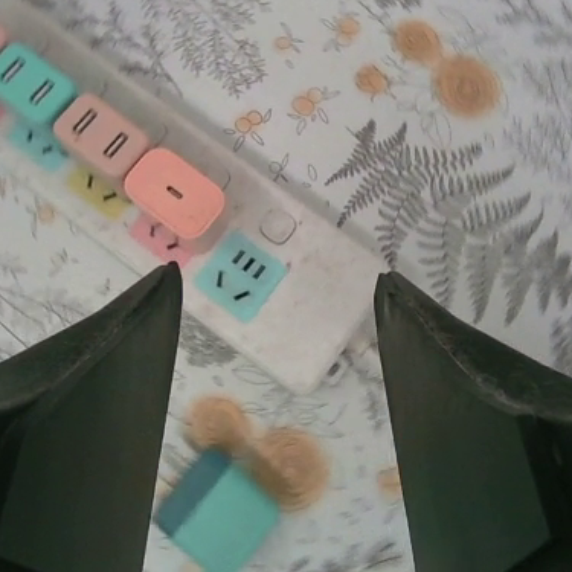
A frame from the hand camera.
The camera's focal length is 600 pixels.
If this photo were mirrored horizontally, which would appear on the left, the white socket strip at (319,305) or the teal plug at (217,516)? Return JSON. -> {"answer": "the white socket strip"}
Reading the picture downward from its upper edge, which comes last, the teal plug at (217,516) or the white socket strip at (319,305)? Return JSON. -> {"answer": "the teal plug"}
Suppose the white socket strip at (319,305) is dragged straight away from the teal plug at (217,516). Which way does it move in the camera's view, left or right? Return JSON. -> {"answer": "right"}
